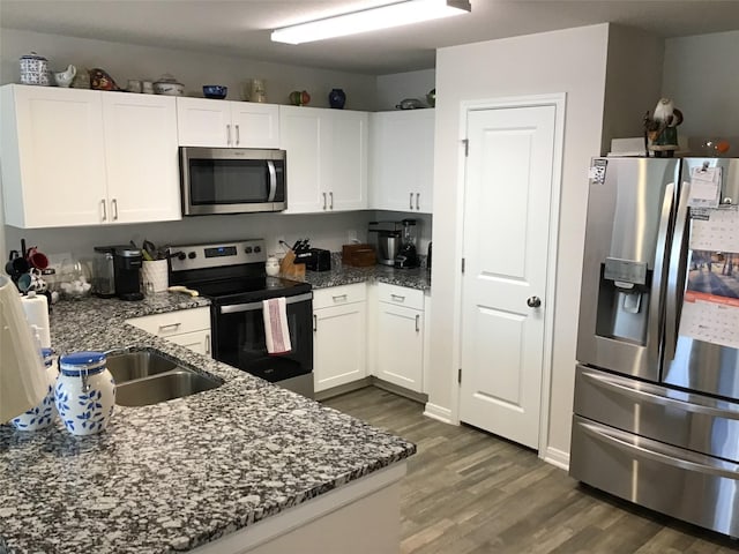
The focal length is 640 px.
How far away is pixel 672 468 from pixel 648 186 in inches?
51.3

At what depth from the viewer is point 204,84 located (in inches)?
166

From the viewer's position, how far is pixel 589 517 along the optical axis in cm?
309

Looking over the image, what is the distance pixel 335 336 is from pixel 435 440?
102 centimetres

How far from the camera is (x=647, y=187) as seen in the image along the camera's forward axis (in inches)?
115

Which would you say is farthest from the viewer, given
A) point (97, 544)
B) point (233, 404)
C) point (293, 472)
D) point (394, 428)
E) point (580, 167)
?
point (394, 428)

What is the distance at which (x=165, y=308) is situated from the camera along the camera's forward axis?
3.52 m

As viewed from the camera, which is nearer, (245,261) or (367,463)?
(367,463)

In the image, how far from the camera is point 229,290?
404 cm

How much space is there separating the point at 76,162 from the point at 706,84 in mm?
3468

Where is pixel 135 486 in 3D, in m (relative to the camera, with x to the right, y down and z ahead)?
(-0.56, 0.50, 1.52)

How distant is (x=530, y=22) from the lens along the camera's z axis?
3125 millimetres

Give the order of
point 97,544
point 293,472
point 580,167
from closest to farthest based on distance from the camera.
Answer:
point 97,544 → point 293,472 → point 580,167

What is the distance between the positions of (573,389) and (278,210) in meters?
2.20

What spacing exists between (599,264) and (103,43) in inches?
121

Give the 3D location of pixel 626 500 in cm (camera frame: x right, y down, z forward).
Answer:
(129, 112, 318)

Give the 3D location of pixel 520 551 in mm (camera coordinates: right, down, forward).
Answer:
(668, 1216, 2818)

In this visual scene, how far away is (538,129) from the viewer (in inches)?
137

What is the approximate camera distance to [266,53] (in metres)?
4.16

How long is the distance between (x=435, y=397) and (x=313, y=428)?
99.5 inches

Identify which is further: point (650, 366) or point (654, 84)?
point (654, 84)

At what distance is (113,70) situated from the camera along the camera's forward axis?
12.5ft

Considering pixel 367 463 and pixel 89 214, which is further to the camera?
pixel 89 214
